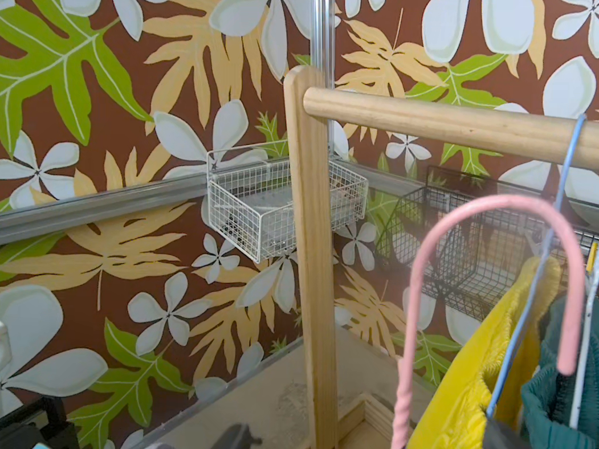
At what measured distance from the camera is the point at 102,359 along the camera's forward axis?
2.267 ft

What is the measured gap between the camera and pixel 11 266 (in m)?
0.575

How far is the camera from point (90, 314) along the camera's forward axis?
65.7cm

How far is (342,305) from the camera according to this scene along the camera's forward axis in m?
0.979

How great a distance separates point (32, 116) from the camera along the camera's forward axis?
1.772 ft

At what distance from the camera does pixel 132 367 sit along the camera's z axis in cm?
72.9

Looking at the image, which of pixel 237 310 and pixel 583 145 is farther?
pixel 237 310

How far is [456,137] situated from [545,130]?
0.065 metres

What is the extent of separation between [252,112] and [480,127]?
542 millimetres

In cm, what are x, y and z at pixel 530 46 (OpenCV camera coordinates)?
(32.3, -23.3, 49.0)

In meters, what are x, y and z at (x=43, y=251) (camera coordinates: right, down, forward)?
(-0.341, 0.035, 0.592)

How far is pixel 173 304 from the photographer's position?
0.746m

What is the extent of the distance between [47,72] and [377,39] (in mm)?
499

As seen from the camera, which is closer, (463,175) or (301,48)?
(463,175)

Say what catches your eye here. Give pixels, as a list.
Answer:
- pink wire hanger [417,299]

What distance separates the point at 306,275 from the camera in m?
0.486

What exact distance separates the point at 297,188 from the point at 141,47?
332mm

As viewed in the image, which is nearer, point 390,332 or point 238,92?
point 238,92
